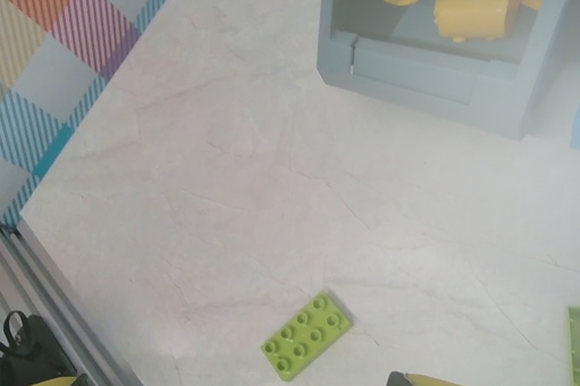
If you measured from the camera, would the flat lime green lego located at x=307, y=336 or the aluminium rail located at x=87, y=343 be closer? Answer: the flat lime green lego
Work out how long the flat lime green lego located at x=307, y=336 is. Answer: 2.6 in
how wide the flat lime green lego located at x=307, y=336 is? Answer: 1.3 in
